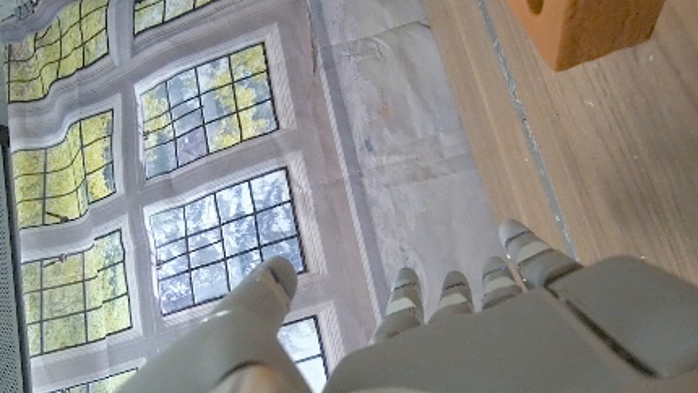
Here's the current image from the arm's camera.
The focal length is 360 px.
Work out how far point (551, 181) is from the camera's viewpoint.
27.2 cm
Work out how far point (318, 109) is from the camera's viewpoint.
64.9 cm
Work out how far point (344, 190) is from the camera's viewpoint.
60.7 cm
